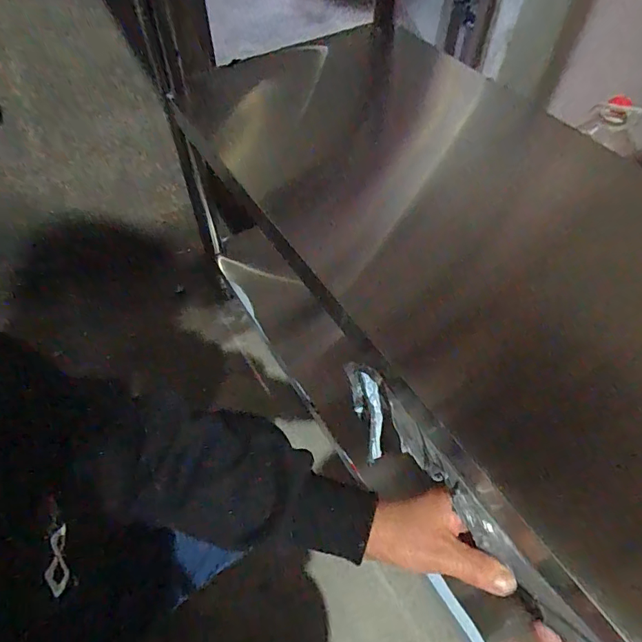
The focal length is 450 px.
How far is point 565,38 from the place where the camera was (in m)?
1.016

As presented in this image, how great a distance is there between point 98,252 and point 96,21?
0.454 m

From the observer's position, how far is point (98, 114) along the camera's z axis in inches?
29.34

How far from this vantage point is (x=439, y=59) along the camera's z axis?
45.17 inches

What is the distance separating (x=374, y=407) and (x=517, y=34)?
1.028 m

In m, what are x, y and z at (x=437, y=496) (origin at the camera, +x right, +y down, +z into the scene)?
(0.085, 0.128, 0.331)

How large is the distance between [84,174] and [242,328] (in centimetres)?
40.6

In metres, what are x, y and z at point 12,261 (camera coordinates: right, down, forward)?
(-0.618, -0.120, 0.900)

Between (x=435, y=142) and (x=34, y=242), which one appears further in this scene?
(x=435, y=142)

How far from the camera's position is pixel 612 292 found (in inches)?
26.82

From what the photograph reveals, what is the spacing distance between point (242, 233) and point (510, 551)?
29.42 inches

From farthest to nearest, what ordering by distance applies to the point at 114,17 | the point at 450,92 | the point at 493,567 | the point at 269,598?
the point at 450,92, the point at 269,598, the point at 114,17, the point at 493,567

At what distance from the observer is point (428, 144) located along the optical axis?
1.297 meters

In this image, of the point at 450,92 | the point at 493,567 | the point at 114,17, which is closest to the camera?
the point at 493,567

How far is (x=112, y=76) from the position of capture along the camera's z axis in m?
0.699

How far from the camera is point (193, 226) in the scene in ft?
3.095

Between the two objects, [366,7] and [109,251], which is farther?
[109,251]

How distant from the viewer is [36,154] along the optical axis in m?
0.758

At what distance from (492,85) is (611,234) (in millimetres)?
658

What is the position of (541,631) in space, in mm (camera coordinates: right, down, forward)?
(146, 205, 301)

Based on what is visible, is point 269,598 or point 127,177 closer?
point 269,598

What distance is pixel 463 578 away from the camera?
0.310 m

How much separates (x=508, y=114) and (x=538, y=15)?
232 mm
